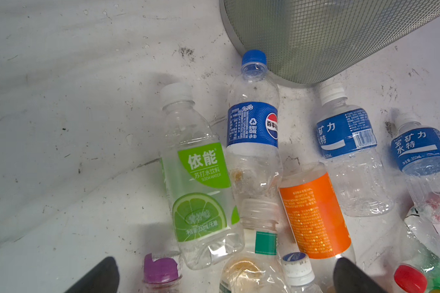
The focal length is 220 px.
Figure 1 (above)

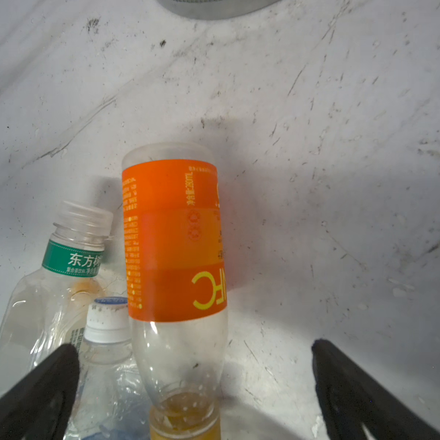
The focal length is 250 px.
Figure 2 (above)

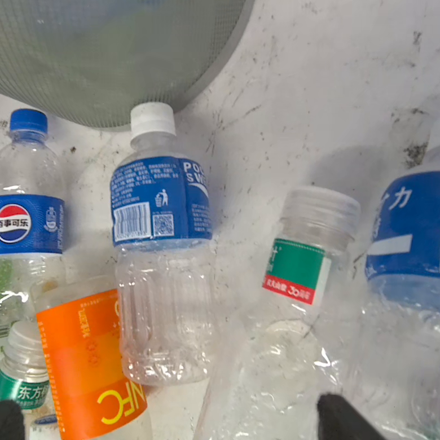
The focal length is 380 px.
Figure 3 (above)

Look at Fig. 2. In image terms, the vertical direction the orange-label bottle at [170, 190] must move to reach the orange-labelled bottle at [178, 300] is down.
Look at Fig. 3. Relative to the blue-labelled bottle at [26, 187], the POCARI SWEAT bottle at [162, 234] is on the right in the image.
